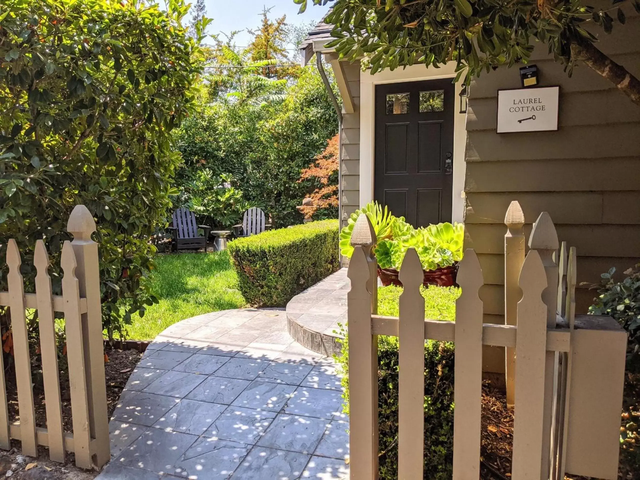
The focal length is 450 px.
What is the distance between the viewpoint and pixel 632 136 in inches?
96.0

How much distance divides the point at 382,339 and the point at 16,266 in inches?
65.9

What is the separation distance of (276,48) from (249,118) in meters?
8.71

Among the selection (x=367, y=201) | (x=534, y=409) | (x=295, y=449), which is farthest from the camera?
(x=367, y=201)

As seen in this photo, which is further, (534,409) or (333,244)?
(333,244)

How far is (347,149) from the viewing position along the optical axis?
19.5 ft

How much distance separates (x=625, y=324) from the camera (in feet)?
5.07

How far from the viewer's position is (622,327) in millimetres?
1471

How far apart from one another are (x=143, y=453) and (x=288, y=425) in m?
0.72

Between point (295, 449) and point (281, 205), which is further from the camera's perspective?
point (281, 205)

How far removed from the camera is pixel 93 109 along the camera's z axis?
91.1 inches

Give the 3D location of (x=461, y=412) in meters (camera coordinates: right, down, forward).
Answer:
(0.45, 0.55, 1.43)

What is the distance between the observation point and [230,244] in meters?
5.10

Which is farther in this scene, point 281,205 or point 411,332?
point 281,205

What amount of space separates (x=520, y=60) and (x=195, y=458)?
2.60 metres

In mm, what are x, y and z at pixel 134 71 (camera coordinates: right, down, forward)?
(-1038, -940, 2510)

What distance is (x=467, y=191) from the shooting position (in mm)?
2750

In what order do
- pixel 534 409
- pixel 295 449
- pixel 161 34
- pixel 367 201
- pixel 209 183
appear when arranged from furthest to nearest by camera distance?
pixel 209 183, pixel 367 201, pixel 161 34, pixel 295 449, pixel 534 409

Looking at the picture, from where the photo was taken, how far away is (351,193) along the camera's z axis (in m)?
5.99

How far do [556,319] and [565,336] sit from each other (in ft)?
0.22

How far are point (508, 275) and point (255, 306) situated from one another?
10.9 feet

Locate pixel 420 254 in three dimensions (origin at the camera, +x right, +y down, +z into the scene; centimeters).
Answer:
(82, 12, 370)

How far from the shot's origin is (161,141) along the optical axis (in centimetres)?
294
